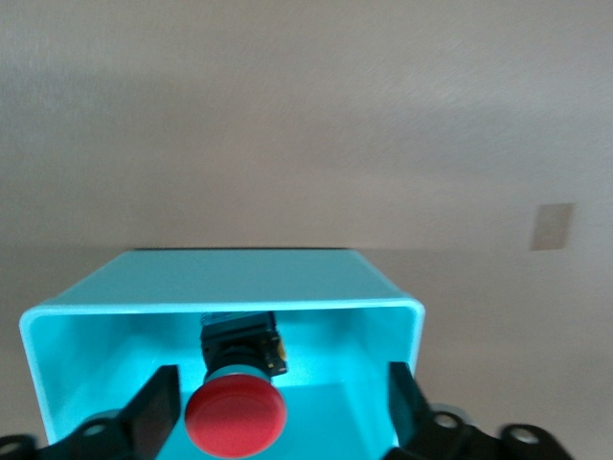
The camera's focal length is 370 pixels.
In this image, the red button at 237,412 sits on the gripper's left.
